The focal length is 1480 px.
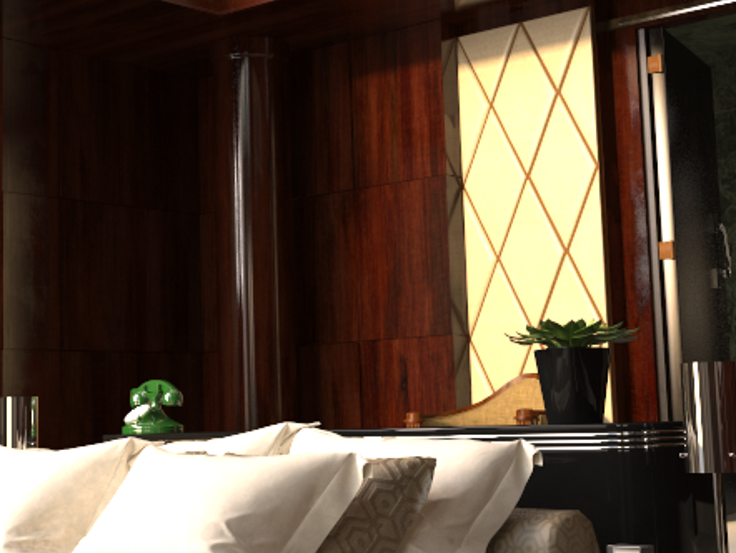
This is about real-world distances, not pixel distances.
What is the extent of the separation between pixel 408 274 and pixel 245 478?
3400 millimetres

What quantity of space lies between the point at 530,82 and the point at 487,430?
113 inches

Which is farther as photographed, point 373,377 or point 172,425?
point 373,377

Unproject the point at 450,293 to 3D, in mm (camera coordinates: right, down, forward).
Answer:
(309, 64, 5577)

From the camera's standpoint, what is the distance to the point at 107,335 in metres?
6.01

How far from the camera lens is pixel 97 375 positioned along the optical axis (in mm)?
5946

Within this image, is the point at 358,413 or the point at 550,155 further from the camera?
the point at 358,413

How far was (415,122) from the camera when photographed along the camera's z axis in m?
5.73

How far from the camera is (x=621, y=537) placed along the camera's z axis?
267cm

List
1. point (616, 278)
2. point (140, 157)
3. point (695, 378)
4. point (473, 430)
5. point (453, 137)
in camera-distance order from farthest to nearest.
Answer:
point (140, 157) → point (453, 137) → point (616, 278) → point (473, 430) → point (695, 378)

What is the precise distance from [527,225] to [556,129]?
37cm

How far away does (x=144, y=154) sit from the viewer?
6238 millimetres

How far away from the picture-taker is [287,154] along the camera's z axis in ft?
19.4

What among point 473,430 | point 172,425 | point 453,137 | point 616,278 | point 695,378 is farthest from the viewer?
point 453,137

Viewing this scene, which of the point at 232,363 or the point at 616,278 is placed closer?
the point at 616,278

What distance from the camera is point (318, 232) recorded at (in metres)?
6.02

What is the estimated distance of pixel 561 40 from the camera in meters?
5.43

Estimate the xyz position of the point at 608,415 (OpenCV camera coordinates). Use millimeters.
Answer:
(842, 486, 5234)

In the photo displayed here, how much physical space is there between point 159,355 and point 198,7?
5.13ft

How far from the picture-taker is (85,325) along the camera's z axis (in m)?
5.92

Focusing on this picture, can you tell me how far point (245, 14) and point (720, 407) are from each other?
11.4ft

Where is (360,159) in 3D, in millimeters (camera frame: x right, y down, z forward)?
(-31, -471, 5899)

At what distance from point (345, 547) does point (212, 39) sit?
12.4ft
